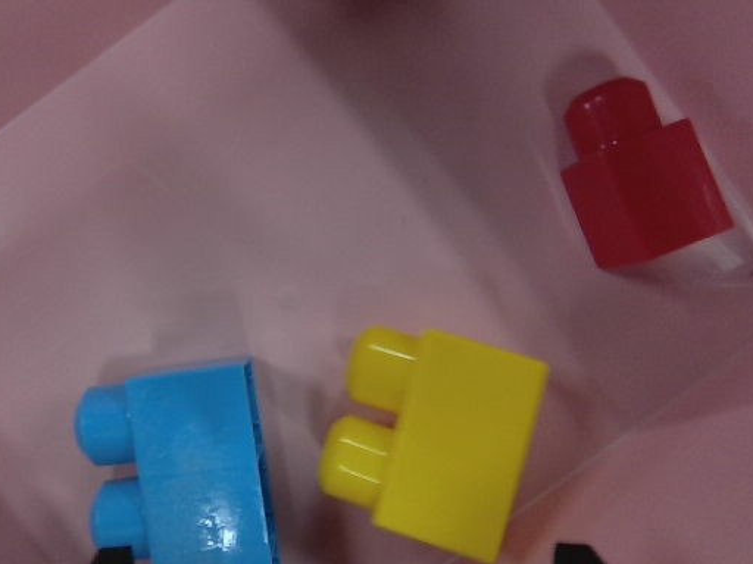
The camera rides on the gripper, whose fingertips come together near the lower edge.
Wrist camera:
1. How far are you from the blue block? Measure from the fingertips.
6.7cm
